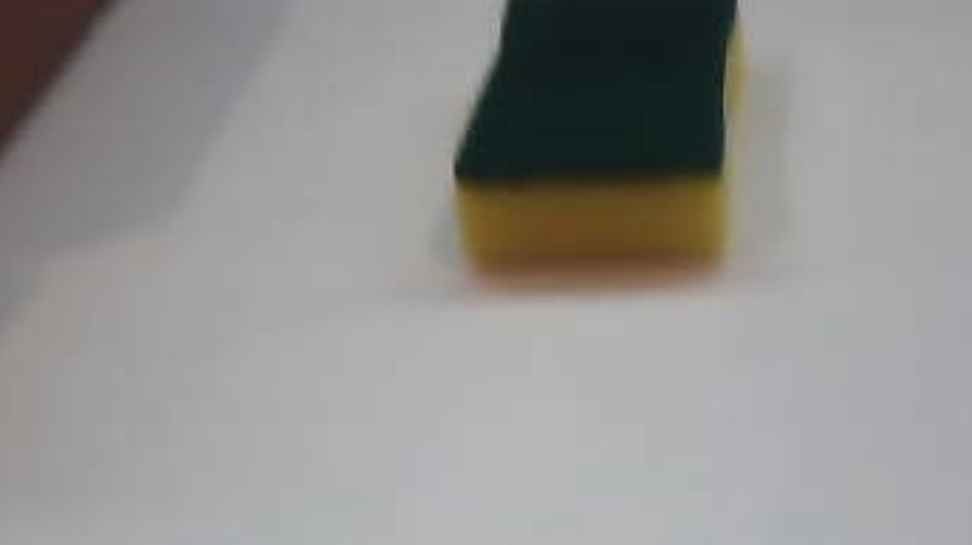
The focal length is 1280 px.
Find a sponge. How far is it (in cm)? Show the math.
Location: (589, 156)
Opposite edges: (473, 121), (725, 111)
Span in the image = sqrt((725 - 473)^2 + (121 - 111)^2) = 252 px
Actual span: about 6.7 cm
Depth = focal length * actual span / span in the image = 1280 * 6.7 / 252 = 34.0 cm
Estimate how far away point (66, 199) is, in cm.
40.9
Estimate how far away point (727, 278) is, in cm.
32.9
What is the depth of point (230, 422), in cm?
32.0
